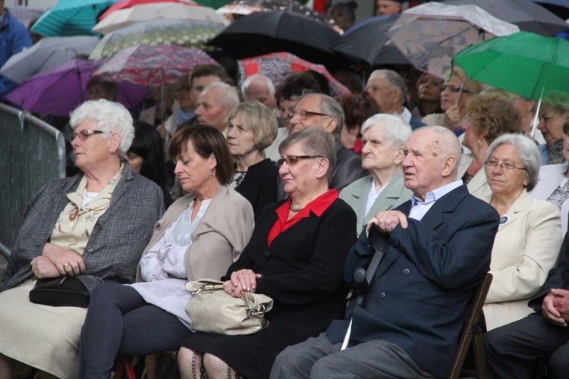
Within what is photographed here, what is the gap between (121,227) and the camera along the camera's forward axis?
1223cm

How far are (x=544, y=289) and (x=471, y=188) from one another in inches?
83.8

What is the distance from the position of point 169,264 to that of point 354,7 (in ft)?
53.4

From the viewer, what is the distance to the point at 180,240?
1184 cm

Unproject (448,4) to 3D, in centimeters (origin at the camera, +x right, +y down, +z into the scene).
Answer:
(155, -174, 1667)

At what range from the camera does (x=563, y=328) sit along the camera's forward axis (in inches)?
418

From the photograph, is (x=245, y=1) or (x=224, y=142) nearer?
(x=224, y=142)

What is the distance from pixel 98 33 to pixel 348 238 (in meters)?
14.7

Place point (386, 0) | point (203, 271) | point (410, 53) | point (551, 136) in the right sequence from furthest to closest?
point (386, 0)
point (410, 53)
point (551, 136)
point (203, 271)

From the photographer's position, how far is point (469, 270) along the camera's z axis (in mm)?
9422

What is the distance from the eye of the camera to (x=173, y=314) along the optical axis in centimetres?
1123

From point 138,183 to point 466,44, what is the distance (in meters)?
5.53

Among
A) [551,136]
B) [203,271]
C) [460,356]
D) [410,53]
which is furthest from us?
[410,53]

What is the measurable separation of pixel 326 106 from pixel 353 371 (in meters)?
4.82

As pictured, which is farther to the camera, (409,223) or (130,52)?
(130,52)

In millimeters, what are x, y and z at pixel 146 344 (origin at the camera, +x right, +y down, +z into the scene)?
(-847, 954, 10898)

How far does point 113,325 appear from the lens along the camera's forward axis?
10.7 metres

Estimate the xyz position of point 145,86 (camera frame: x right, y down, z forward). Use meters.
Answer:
(-1.63, -1.21, 20.78)

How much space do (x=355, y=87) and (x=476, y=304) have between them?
36.6ft

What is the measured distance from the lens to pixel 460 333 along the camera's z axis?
32.0 ft

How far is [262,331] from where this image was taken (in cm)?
1055

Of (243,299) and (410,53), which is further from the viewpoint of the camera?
(410,53)

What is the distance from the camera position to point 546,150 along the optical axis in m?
14.0
